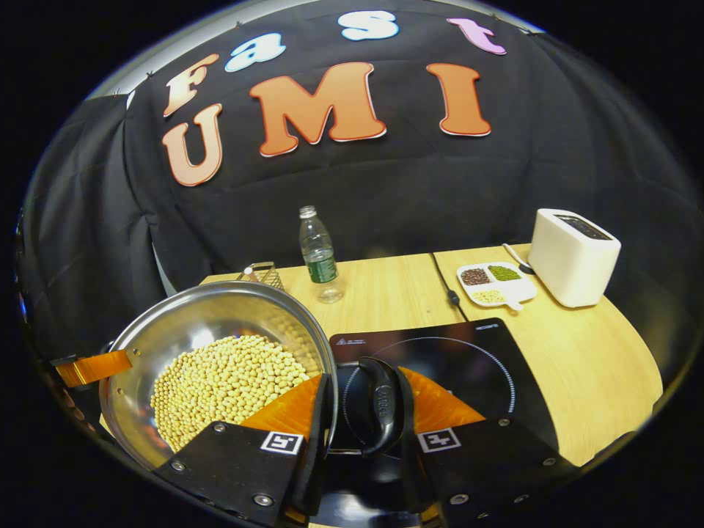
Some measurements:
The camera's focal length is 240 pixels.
<question>what's the real distance the surface at (521, 152) to the sectioned dish at (494, 282)
A rough figure will do.</question>
<answer>19 inches</answer>
<question>What's the camera's distance to the induction cooktop at (466, 359)? A rough figure will do.</question>
<answer>10 inches</answer>
<question>Based on this photo, what's the distance between the induction cooktop at (466, 359) and the surface at (454, 119)? A rough figure will do.</question>
<answer>25 inches</answer>
<question>Q: distance between the surface at (160, 241) and the surface at (291, 279)? A rough figure will do.</question>
<answer>22 inches</answer>
<question>Determine whether the surface at (359, 202) is positioned farther from the camera than the surface at (317, 281).</question>
<answer>Yes</answer>
<question>From where this photo was taken, how far away is the sectioned dish at (494, 282)? A rough figure will do.</question>
<answer>17 inches</answer>
<question>please estimate depth for the surface at (445, 113)
A rough figure will do.</question>
<answer>19 inches</answer>
